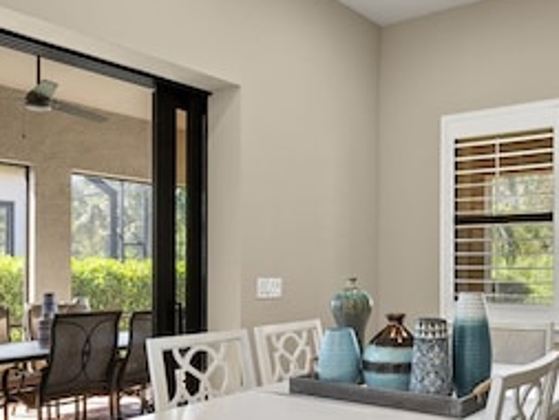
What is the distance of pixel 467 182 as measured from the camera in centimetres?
389

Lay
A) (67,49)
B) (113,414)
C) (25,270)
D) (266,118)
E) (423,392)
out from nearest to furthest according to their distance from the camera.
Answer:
(423,392), (67,49), (266,118), (113,414), (25,270)

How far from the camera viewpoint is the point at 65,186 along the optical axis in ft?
21.0

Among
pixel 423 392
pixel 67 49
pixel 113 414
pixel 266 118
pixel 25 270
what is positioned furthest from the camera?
pixel 25 270

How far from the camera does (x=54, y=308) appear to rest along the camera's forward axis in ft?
16.7

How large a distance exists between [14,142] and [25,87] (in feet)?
2.02

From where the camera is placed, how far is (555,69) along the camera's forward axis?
353cm

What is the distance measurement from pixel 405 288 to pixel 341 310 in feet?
6.11

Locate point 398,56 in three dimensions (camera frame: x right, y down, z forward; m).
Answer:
(0.91, -1.11, 4.35)

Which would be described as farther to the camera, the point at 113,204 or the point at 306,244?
the point at 113,204

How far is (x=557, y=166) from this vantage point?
11.3ft

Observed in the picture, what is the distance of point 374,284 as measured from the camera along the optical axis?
423 cm

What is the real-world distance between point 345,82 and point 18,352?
2.93 meters

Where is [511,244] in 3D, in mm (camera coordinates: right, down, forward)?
(1530, 225, 3640)

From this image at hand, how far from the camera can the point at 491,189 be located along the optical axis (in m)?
3.76

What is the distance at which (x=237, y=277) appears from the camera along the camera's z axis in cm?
338

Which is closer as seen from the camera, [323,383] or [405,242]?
[323,383]

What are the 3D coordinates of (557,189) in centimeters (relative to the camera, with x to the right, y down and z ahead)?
(174, -13, 343)

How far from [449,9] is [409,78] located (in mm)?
527

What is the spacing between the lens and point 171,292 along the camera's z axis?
3.43 m

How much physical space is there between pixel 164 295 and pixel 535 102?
2538 mm

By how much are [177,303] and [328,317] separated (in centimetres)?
102

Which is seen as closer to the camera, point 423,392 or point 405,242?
point 423,392
